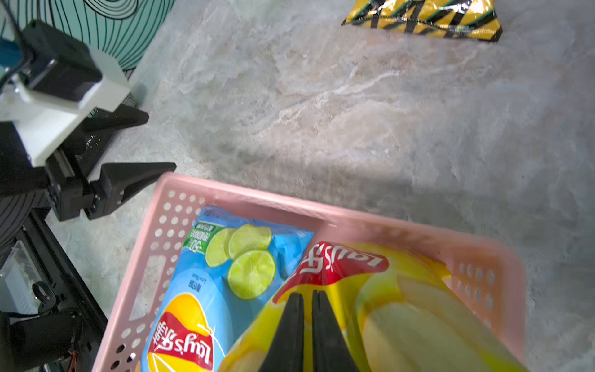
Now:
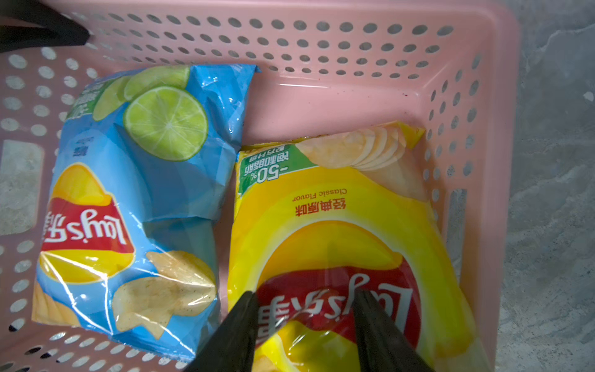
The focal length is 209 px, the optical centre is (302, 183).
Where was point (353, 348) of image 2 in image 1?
out of view
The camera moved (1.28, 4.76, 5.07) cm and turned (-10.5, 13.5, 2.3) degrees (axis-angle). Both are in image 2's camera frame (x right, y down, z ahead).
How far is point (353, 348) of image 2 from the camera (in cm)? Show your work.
Match in image 1: out of view, so can't triangulate
Estimated depth ≈ 8.5 cm
